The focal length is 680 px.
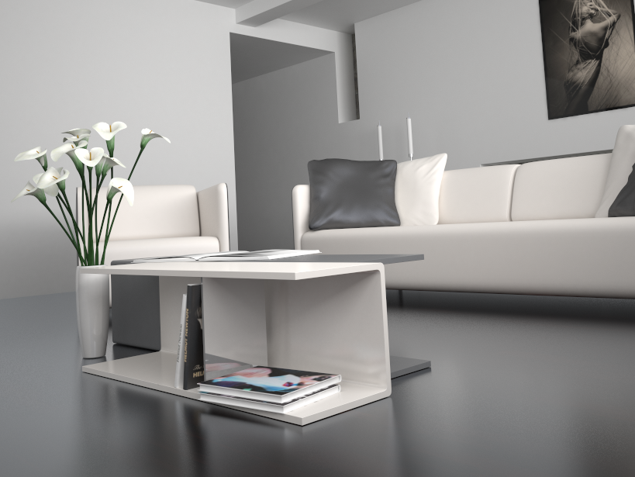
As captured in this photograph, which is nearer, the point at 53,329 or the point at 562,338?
the point at 562,338

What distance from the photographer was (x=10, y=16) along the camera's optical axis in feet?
16.0

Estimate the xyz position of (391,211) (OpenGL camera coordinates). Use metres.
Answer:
(0.44, 0.16, -4.04)

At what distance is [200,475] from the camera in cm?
120

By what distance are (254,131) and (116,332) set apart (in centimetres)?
591

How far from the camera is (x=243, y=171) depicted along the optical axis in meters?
8.49

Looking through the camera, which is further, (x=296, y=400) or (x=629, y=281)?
(x=629, y=281)

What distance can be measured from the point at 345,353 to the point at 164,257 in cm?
83

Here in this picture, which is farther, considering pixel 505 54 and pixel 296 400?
pixel 505 54

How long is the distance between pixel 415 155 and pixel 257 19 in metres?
1.98

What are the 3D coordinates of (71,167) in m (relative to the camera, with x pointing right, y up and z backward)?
(-1.90, 0.54, -5.21)

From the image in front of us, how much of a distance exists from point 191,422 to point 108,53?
179 inches

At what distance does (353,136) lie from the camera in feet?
23.3

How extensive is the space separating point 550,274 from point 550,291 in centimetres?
7

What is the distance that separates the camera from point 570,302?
3.20 m

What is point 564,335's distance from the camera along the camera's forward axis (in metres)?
2.37

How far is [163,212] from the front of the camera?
4.04 m

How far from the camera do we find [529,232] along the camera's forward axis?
305cm

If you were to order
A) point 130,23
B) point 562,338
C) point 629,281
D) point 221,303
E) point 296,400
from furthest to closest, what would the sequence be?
point 130,23
point 629,281
point 562,338
point 221,303
point 296,400

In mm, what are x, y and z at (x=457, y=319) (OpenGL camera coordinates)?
(568, -327, -2841)

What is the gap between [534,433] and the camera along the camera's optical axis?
1343mm

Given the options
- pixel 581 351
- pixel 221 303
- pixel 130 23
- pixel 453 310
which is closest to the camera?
pixel 221 303

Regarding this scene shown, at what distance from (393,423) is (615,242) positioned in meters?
1.74
